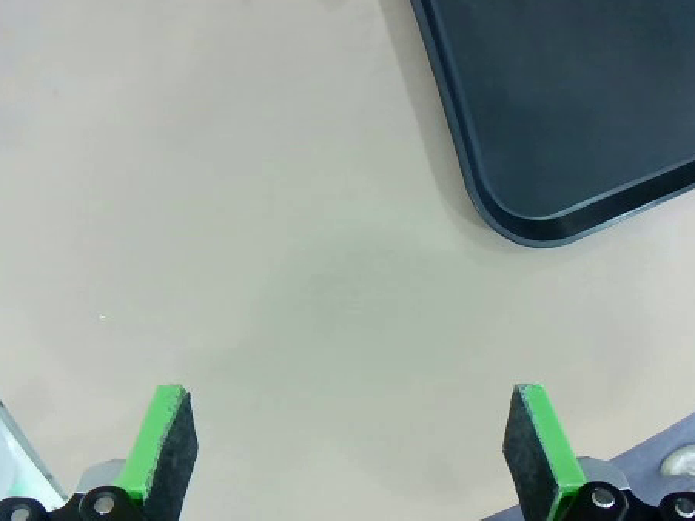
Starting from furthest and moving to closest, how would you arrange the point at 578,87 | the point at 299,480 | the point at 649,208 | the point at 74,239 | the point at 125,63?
the point at 299,480
the point at 649,208
the point at 578,87
the point at 74,239
the point at 125,63

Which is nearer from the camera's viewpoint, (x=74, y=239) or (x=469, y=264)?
(x=74, y=239)

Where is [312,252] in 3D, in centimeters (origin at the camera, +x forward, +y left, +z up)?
(31.3, 2.0, 0.5)

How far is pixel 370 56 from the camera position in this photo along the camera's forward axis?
28.3 centimetres

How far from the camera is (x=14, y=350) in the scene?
297mm

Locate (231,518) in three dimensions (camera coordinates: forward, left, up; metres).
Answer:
(0.366, 0.085, -0.185)

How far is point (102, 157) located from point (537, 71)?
247 mm

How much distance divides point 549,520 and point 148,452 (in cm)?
8.1

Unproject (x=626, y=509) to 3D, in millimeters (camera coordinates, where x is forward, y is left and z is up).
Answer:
(83, -49, -44)

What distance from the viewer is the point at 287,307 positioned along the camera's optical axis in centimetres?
32.2

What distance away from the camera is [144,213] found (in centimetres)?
28.8

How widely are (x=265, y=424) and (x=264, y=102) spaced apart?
19.9 cm

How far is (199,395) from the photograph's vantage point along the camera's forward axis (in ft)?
1.081

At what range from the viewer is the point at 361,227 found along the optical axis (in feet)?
1.031

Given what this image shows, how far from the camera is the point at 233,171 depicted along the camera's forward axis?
0.954ft

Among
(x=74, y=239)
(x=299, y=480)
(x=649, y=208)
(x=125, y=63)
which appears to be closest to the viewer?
(x=125, y=63)

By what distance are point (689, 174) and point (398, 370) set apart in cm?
24.5

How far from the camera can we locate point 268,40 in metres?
0.271

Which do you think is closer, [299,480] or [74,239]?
[74,239]

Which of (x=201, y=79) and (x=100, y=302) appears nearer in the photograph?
(x=201, y=79)

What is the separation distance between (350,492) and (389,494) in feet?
0.098

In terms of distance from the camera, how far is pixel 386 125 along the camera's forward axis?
298mm

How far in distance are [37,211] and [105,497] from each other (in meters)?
0.238
